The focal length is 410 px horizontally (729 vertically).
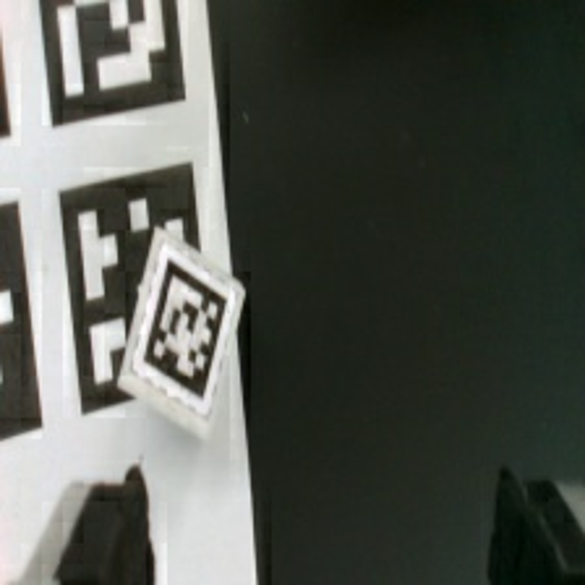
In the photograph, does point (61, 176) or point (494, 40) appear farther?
point (494, 40)

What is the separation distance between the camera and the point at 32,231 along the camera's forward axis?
151 mm

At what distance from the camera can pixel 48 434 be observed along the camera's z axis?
0.153 meters

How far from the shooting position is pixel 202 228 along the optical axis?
161 millimetres

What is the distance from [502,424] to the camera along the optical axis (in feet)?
0.606

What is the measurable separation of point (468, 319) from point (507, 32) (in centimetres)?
7.3

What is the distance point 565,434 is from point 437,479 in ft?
0.209

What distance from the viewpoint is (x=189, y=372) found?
132 millimetres

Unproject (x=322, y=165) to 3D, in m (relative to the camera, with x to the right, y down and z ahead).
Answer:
(0.011, -0.028, 0.169)

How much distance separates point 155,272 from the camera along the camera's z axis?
0.424 feet

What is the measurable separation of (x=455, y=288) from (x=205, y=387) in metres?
0.111

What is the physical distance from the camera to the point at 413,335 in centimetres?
17.7

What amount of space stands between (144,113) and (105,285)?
0.039m

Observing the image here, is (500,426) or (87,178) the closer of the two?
(87,178)

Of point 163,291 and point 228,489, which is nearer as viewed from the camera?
point 163,291

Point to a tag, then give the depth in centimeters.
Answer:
[184, 327], 13.1 centimeters

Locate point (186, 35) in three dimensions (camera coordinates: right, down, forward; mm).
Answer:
(-42, -54, 158)

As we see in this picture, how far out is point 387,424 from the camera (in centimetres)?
17.6
